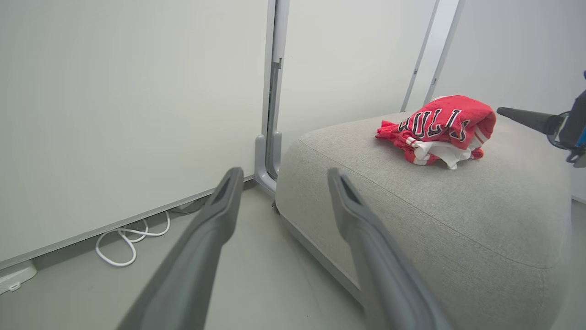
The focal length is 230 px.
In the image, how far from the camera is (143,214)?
25.51 inches

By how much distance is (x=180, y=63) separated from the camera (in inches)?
21.75

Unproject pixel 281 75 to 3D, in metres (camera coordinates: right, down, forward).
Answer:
(-0.039, -0.289, 0.777)

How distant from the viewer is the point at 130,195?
60.1 cm

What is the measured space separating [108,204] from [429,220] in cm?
73.4

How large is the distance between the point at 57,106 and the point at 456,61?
1726 millimetres

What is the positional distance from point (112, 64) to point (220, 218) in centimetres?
57.5

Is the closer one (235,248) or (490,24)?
(235,248)

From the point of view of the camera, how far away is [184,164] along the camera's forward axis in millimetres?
671

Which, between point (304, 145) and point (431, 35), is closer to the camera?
point (304, 145)

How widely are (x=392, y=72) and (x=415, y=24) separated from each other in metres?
0.275

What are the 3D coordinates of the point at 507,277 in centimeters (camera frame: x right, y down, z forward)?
(28.0, 15.7, 27.6)

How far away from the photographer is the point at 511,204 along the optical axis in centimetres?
35.4

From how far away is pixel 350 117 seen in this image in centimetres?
117.8

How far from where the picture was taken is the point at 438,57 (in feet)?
4.366

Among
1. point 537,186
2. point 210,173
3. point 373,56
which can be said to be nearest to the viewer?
point 537,186

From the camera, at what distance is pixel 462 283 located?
11.94 inches

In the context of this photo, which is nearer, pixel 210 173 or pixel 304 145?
pixel 304 145

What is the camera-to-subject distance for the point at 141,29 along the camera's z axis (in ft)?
1.550

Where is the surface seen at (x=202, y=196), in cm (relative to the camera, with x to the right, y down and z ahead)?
(-31.2, 13.2, 76.4)

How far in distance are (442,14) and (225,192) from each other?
1.647 m

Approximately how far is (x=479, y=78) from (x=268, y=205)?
133.1 cm

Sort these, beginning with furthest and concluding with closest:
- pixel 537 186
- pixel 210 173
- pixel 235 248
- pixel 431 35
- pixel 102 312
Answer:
pixel 431 35
pixel 210 173
pixel 235 248
pixel 102 312
pixel 537 186
